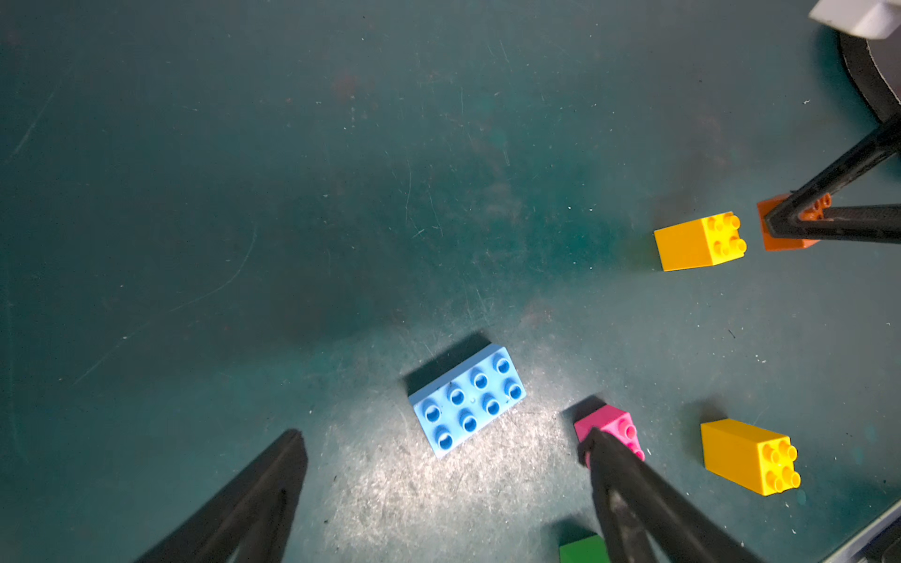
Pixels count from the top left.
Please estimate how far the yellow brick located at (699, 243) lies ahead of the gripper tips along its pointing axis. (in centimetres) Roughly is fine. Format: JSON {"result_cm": 14}
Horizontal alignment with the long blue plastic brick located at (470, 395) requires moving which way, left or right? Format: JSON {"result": "right"}
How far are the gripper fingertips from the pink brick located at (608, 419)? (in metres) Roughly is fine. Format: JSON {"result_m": 0.16}
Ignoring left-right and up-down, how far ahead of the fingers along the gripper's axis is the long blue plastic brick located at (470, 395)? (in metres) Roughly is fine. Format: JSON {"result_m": 0.07}
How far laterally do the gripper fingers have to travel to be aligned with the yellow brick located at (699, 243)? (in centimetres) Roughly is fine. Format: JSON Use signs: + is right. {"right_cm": 17}
